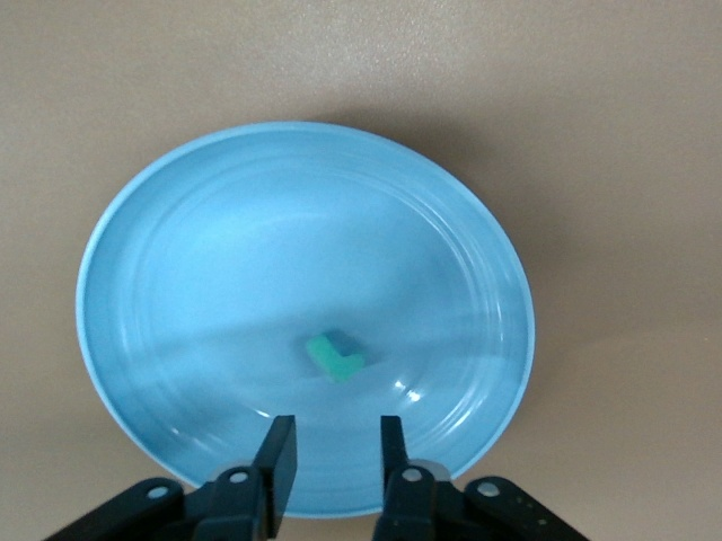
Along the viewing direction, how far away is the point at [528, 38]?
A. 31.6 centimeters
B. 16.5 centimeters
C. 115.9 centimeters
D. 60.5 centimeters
B

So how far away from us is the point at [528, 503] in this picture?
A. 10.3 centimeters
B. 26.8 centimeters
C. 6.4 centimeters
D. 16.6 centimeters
A

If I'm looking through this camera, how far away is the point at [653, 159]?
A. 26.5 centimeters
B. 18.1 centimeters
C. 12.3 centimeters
B

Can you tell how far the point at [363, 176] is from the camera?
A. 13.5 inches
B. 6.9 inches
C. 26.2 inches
B

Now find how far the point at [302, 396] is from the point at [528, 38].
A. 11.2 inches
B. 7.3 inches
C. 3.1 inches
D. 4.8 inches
B

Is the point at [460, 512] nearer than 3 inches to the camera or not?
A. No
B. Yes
A

